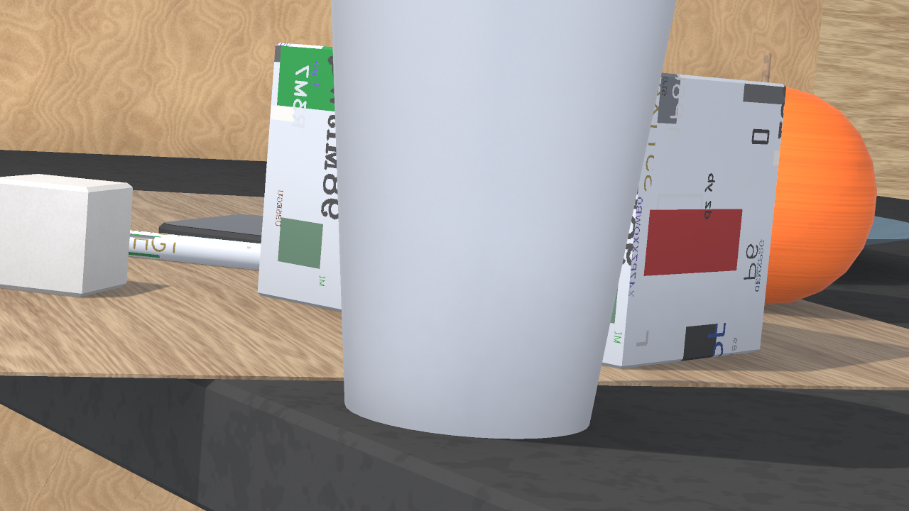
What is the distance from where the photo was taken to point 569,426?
0.367 meters

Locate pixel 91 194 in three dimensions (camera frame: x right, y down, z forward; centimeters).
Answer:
(-9.8, -1.6, 49.7)

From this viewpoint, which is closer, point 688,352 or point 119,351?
point 119,351

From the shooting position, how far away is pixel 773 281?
0.586 m

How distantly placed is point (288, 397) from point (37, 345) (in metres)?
0.069

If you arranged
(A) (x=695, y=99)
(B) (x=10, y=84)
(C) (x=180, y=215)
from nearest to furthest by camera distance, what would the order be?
(A) (x=695, y=99)
(C) (x=180, y=215)
(B) (x=10, y=84)

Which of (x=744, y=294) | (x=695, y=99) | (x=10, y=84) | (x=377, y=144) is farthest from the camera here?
(x=10, y=84)

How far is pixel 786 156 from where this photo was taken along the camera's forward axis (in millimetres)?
574

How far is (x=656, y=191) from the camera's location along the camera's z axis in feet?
1.487

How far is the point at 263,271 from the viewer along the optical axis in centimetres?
53.1

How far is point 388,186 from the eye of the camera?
354mm

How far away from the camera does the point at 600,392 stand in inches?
16.56

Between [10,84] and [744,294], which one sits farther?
[10,84]

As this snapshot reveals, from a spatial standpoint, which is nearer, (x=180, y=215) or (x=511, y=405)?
(x=511, y=405)

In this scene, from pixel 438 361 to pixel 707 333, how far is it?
143 millimetres

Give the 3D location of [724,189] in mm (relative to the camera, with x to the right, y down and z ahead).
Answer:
(70, -17, 477)

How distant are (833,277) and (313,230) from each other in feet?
0.593

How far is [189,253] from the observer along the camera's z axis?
595mm

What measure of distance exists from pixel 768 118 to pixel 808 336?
8.5 cm

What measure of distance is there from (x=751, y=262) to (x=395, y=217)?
6.53 inches

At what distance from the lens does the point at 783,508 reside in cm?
31.8

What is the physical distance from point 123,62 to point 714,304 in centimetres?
72.3

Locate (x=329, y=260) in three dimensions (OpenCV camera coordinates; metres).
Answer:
(-0.035, 0.001, 0.515)
